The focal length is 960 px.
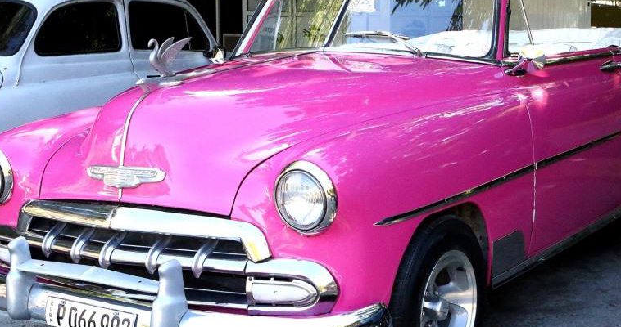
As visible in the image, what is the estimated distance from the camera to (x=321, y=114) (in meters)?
3.56

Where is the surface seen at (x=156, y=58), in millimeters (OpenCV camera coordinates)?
(-647, -444, 4079)

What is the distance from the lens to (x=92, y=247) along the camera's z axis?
11.4 feet

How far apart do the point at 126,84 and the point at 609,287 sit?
11.8ft

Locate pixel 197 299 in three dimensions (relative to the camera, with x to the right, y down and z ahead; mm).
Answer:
(-379, 460, 3252)

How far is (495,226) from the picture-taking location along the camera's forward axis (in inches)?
152

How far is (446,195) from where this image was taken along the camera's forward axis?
3.50 m

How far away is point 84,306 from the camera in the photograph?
336 cm

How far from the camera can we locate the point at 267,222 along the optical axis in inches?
125

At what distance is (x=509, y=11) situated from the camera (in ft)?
15.0

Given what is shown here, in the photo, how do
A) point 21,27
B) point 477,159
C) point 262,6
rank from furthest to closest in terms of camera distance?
point 21,27 > point 262,6 > point 477,159

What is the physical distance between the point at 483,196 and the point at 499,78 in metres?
0.72

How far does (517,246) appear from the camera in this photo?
4.04 m

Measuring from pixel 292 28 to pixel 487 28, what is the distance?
3.35 ft

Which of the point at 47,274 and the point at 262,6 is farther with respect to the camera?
the point at 262,6

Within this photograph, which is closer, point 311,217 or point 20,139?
point 311,217

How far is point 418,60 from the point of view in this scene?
442cm

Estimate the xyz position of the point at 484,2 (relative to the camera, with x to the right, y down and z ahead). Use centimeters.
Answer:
(84, -78, 459)

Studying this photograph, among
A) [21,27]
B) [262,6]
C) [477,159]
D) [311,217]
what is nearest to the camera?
[311,217]

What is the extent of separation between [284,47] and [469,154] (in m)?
1.54

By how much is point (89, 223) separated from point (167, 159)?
37 centimetres

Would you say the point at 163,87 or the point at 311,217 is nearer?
the point at 311,217

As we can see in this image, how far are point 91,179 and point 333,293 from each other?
1.08 meters
